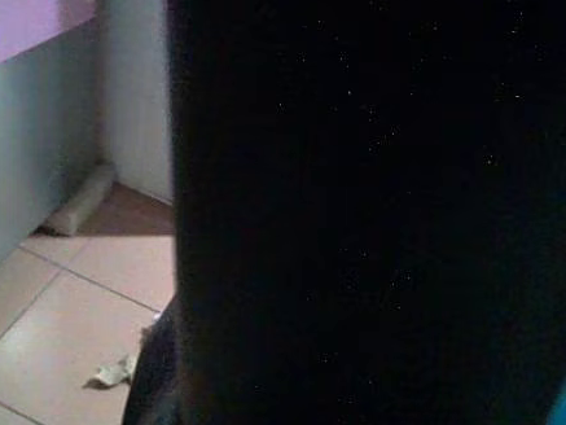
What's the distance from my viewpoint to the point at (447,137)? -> 0.057 m
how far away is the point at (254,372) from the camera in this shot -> 0.066 m
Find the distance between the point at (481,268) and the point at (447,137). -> 0.015 m
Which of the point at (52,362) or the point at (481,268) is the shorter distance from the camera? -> the point at (481,268)
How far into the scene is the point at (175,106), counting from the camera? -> 0.060 m
